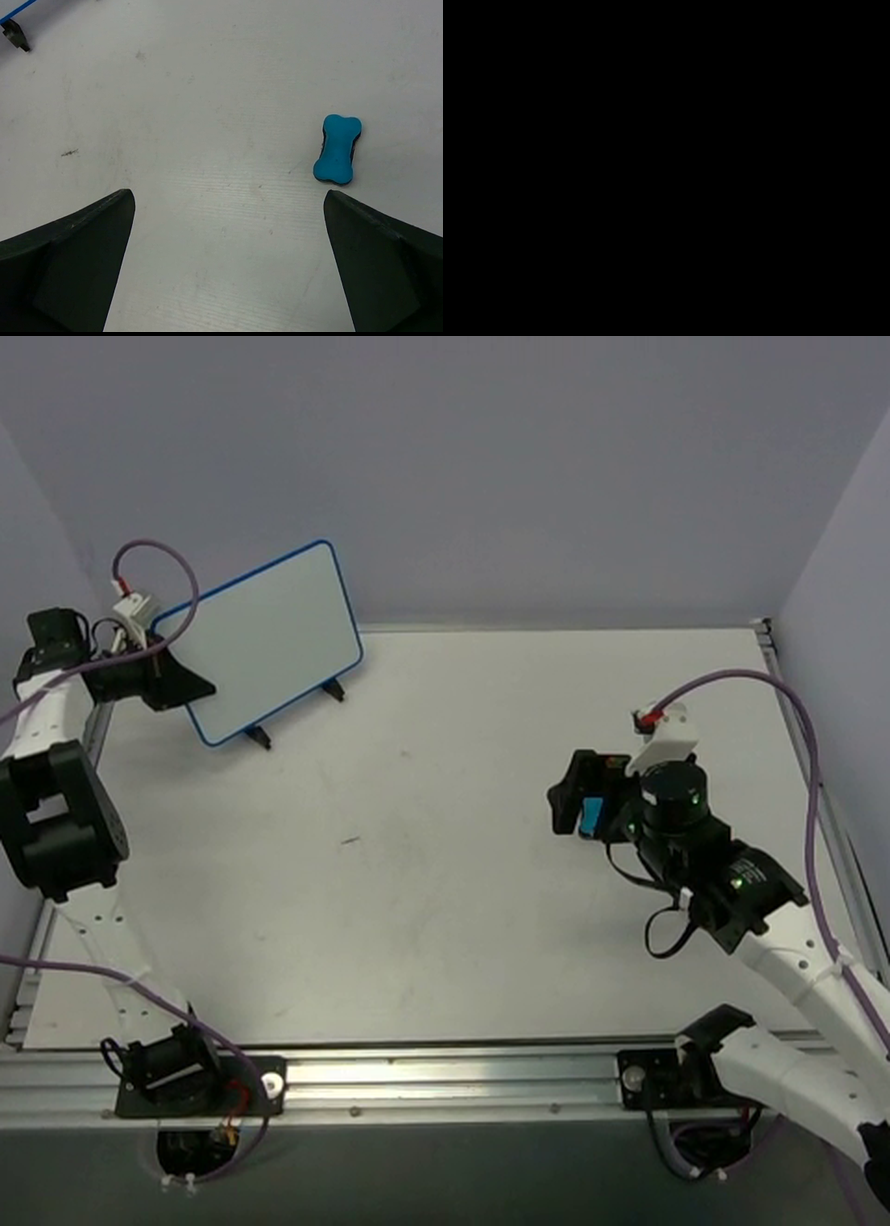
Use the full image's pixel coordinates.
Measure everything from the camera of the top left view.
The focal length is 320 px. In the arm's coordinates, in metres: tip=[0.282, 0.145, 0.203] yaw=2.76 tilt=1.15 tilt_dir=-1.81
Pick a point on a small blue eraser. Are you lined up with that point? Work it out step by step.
Small blue eraser: pixel (337, 149)
Spot straight below the gripper: (281, 217)
Offset right in the image ~ 0.061 m
Offset up in the image ~ 0.066 m
Image right, in the arm's axes = (cos(yaw), sin(yaw)) = (cos(2.76), sin(2.76)) = (-0.928, 0.372)
Image up, in the arm's axes = (-sin(yaw), cos(yaw)) = (-0.372, -0.928)
Move = offset right * image right + offset up * image up = 0.061 * (-0.928, 0.372) + 0.066 * (-0.372, -0.928) = (-0.081, -0.039) m
Goal = tip + move = (0.282, 0.145) + (-0.081, -0.039) = (0.201, 0.106) m
Distance to move = sqrt((-0.081)**2 + (-0.039)**2) = 0.090 m
Lined up (within 0.02 m)? 0.090 >= 0.02, so no
